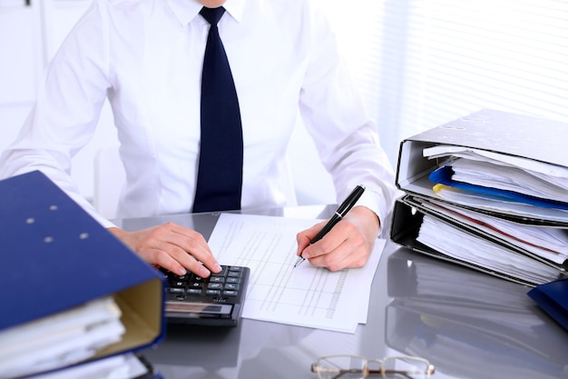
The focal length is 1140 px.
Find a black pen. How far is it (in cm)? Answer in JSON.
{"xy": [336, 217], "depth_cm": 190.2}
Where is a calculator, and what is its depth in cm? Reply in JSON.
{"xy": [207, 296], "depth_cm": 166.7}
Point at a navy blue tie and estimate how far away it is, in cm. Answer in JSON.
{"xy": [219, 128], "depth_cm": 215.4}
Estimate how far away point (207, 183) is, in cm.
216.5
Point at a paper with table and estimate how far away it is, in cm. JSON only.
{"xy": [287, 281], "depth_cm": 178.6}
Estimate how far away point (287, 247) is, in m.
1.91
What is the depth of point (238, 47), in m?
2.19
